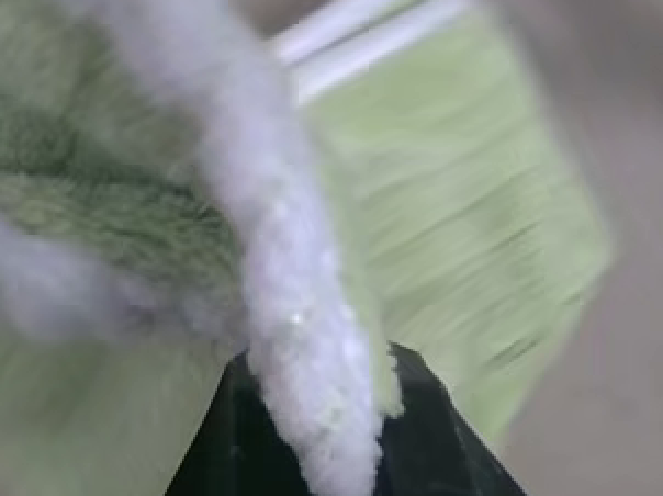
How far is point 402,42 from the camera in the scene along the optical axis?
0.223 meters

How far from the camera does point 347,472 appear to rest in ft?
0.218

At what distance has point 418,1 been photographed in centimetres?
23.3

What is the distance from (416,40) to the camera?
0.226 metres

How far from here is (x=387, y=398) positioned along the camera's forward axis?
0.070 metres

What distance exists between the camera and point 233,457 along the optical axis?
0.065 meters
